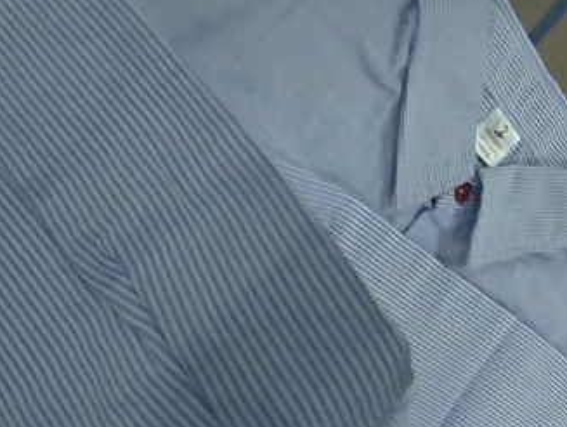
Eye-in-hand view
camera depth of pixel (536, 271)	46cm
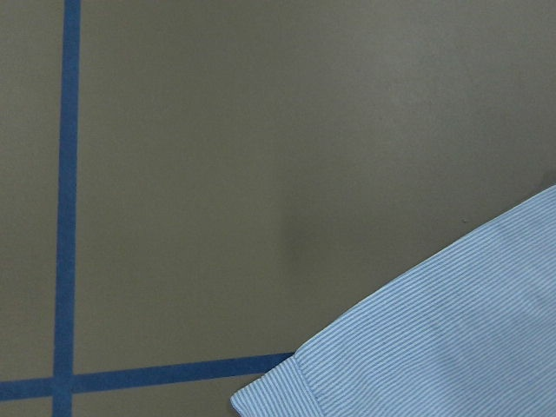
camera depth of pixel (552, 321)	28cm
